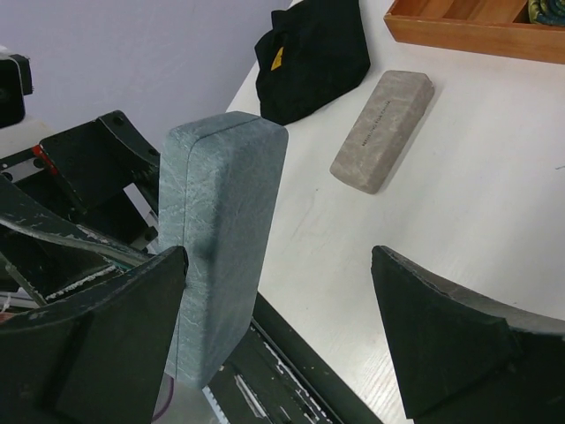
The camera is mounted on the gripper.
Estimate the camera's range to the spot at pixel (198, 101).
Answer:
About 29.8 in
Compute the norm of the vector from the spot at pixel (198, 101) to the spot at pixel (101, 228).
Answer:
About 23.3 in
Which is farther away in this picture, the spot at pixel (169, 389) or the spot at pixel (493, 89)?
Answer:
The spot at pixel (169, 389)
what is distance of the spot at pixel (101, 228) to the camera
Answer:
About 9.0 in
